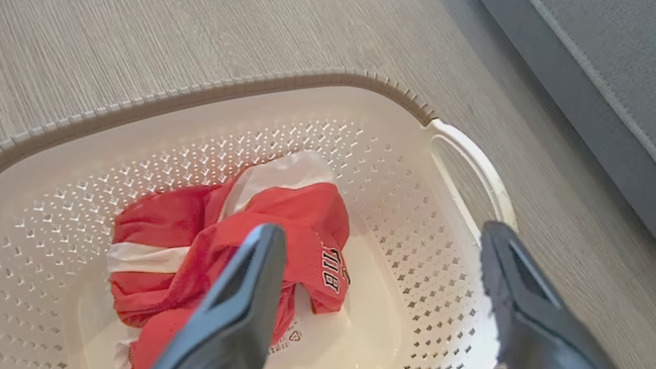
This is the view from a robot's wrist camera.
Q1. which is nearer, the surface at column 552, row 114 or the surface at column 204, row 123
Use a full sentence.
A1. In this photo, of the surface at column 552, row 114 and the surface at column 204, row 123, the one closer to the camera is the surface at column 204, row 123.

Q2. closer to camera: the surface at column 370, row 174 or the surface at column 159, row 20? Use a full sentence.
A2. Out of the surface at column 370, row 174 and the surface at column 159, row 20, closest to the camera is the surface at column 370, row 174.

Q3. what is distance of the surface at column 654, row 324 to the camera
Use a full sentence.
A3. Seen from the camera, the surface at column 654, row 324 lies at a depth of 19.1 inches.

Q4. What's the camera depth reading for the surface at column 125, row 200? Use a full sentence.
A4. The camera is separated from the surface at column 125, row 200 by 14.2 inches.

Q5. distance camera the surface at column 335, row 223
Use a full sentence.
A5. The surface at column 335, row 223 has a depth from the camera of 15.1 inches.

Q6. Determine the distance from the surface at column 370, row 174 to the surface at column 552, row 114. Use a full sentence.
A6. Measured in 3D, the distance from the surface at column 370, row 174 to the surface at column 552, row 114 is 12.3 inches.

